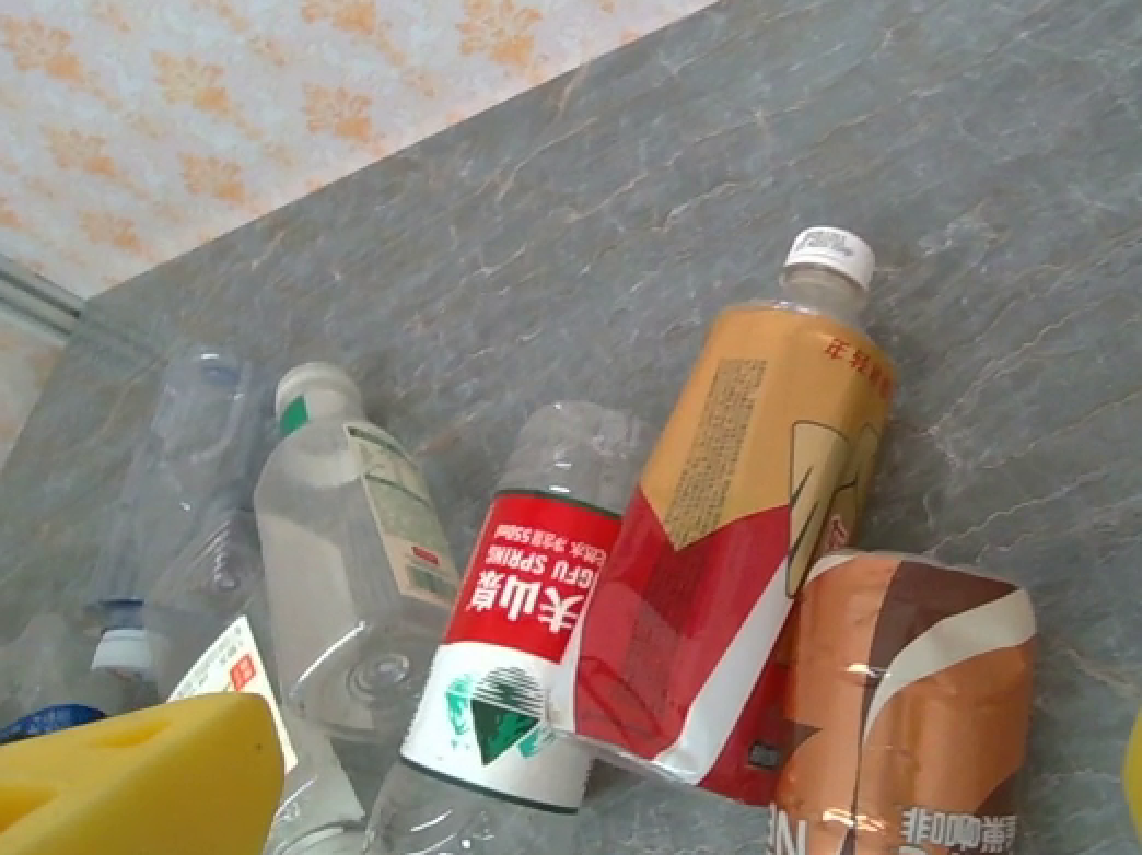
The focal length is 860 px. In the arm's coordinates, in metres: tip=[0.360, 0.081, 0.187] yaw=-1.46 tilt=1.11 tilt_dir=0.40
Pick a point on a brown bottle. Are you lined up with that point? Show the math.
Brown bottle: at (902, 770)
Going straight down, the gripper lands at: (997, 848)
Offset right in the picture ≈ -0.014 m
Offset up in the picture ≈ 0.016 m
Picture right, in the arm's axes = (cos(yaw), sin(yaw)) = (cos(-1.46), sin(-1.46)) = (0.111, -0.994)
Picture up, in the arm's axes = (-sin(yaw), cos(yaw)) = (0.994, 0.111)
Move = offset right × picture right + offset up × picture up = -0.014 × (0.111, -0.994) + 0.016 × (0.994, 0.111) = (0.014, 0.016) m
New position = tip + move = (0.360, 0.081) + (0.014, 0.016) = (0.374, 0.097) m
Length of the move = √(0.014² + 0.016²) = 0.021 m
Lined up (within 0.02 m)? 0.021 ≥ 0.02, so no
